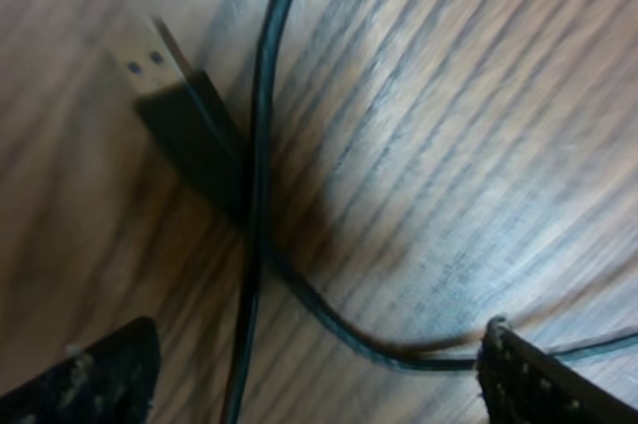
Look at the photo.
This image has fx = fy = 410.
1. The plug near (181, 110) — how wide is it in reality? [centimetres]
I'd estimate 1.9 cm.
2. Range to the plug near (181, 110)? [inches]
It's about 3.8 in away.
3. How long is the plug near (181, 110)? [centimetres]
Roughly 5.1 cm at its longest.
